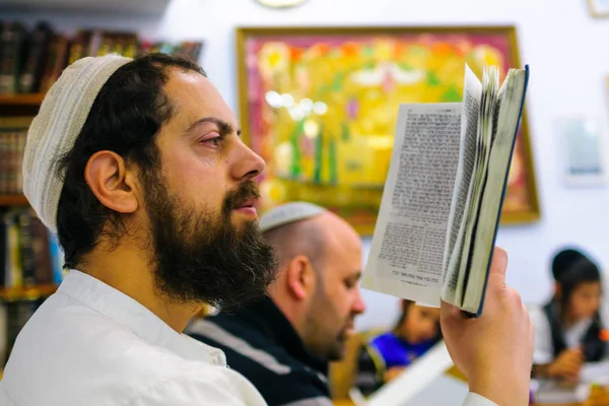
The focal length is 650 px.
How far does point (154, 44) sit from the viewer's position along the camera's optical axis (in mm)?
3016

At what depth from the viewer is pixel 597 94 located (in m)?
3.66

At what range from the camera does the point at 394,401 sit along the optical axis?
1.45m

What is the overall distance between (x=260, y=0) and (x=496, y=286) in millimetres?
2660

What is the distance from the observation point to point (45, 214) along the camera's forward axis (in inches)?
42.1

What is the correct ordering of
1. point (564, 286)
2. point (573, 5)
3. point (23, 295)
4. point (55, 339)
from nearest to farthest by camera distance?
1. point (55, 339)
2. point (23, 295)
3. point (564, 286)
4. point (573, 5)

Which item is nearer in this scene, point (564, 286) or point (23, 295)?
point (23, 295)

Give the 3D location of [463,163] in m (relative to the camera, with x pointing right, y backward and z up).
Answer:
(0.19, -0.78, 0.05)

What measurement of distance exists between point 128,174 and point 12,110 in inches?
80.1

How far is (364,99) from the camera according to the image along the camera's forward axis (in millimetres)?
3344

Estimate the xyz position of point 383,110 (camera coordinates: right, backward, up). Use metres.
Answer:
(0.41, -3.34, 0.48)

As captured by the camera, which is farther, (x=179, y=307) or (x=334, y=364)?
(x=334, y=364)

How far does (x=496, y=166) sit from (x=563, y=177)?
3.02m

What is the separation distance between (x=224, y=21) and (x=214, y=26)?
0.20ft

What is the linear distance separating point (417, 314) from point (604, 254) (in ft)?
4.23

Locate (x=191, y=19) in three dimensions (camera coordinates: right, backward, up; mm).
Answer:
(-578, -3309, 935)

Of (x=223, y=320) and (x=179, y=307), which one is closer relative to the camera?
(x=179, y=307)

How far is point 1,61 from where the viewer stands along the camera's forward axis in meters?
2.72

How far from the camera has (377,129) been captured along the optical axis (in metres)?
3.32

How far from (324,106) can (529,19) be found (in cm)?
133

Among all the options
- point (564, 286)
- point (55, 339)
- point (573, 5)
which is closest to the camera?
point (55, 339)

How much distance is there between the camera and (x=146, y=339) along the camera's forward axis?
859 millimetres

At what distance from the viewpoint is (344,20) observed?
3479 mm
